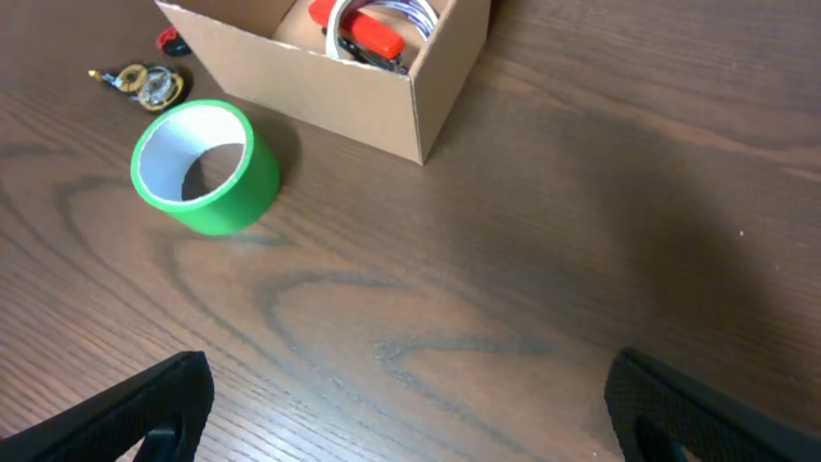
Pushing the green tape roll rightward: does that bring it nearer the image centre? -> Yes
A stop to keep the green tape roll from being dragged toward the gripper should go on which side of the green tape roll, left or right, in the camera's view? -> Right
